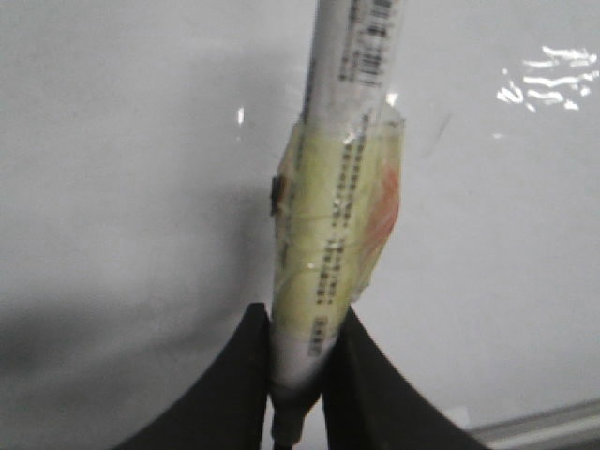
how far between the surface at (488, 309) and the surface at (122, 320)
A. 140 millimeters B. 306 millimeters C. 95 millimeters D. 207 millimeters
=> A
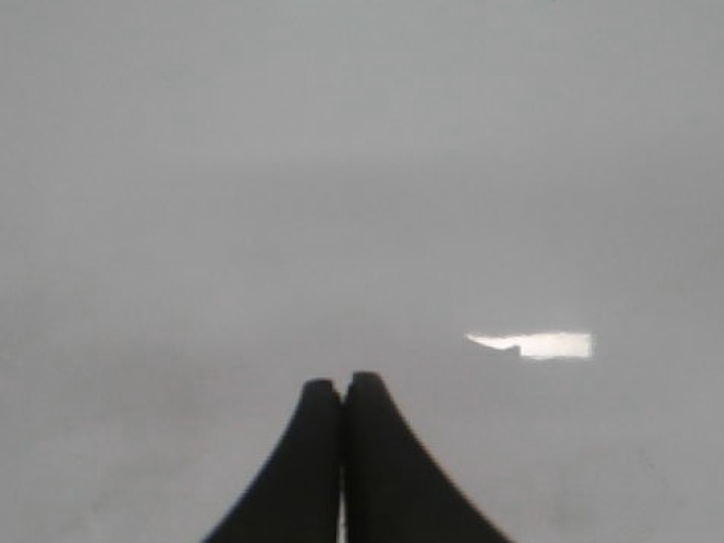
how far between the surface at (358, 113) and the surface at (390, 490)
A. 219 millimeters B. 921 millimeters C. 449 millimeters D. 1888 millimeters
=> A
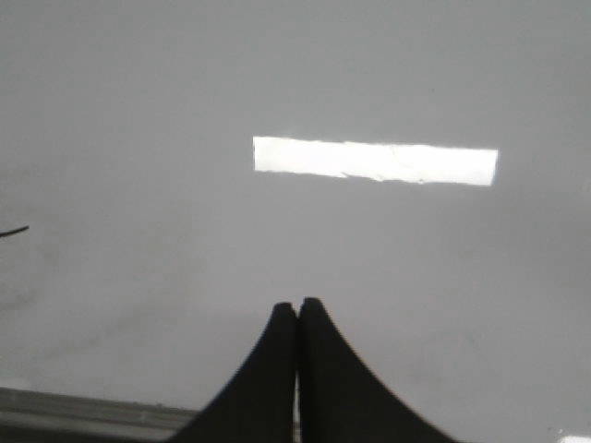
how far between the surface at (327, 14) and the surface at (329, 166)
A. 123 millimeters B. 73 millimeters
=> A
